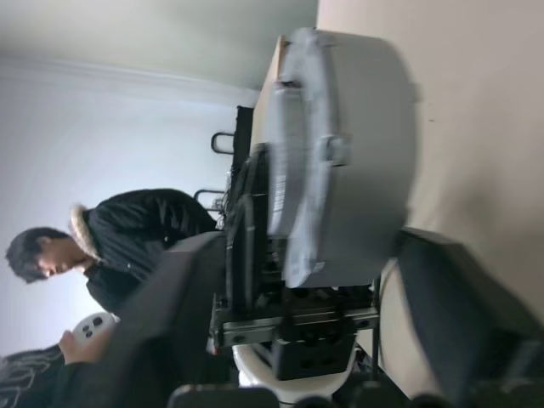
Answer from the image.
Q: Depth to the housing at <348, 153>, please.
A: 8.3 cm
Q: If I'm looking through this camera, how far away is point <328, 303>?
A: 14.7 cm
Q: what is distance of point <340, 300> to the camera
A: 14.8 cm
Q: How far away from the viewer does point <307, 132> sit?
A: 8.8 cm
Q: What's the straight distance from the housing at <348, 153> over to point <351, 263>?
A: 3.1 cm
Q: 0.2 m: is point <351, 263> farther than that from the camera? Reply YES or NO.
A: NO
